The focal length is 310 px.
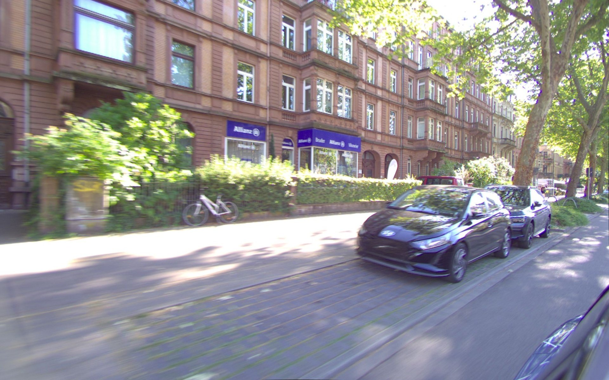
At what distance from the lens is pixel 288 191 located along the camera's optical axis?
38.6 feet

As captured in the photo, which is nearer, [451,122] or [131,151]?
[131,151]

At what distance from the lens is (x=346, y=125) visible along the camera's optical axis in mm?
21679

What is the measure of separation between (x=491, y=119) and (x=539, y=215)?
151 ft

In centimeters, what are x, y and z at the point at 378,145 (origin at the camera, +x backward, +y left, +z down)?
(-2696, -669, -336)

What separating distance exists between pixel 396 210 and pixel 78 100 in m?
12.8

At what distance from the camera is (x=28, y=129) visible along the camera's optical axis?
11.4 meters

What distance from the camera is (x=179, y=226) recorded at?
352 inches

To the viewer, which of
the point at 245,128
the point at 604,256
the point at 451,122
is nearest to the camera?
the point at 604,256

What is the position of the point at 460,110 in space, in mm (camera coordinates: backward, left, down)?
(-39174, -19924, -9075)

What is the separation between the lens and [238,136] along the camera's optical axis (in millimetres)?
17410

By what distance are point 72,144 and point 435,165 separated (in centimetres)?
3290

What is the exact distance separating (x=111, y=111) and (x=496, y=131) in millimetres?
53939

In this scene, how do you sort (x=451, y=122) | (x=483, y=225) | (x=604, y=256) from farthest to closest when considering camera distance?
(x=451, y=122)
(x=604, y=256)
(x=483, y=225)

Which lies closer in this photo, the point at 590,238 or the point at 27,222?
the point at 27,222

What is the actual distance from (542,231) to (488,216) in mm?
5462

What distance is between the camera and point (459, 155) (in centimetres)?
3881

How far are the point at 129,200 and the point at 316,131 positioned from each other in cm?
1274

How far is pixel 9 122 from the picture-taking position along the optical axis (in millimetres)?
11328

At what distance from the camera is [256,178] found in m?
10.9

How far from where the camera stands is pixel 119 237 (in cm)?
721

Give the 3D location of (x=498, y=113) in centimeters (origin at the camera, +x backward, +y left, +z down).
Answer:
(-4889, -3080, -1085)

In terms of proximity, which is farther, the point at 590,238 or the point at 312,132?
the point at 312,132
